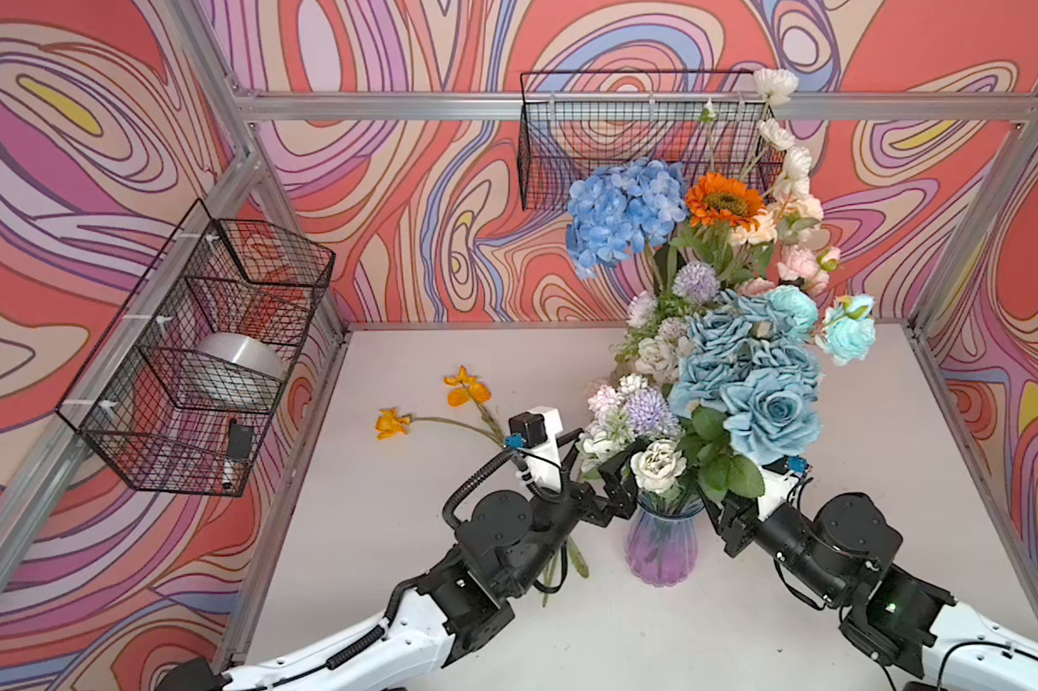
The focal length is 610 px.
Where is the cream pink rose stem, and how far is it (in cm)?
(798, 217), 85.5 cm
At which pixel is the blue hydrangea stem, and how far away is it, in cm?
(611, 216), 72.6 cm
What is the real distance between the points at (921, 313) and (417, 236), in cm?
101.3
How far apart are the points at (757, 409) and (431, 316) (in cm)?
87.4
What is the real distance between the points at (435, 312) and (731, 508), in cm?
82.8
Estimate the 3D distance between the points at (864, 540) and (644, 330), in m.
0.429
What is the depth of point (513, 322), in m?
1.272
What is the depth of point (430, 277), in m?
1.197
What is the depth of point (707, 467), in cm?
65.5
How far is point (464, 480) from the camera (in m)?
0.511
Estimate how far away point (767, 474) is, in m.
0.617
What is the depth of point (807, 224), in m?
0.847
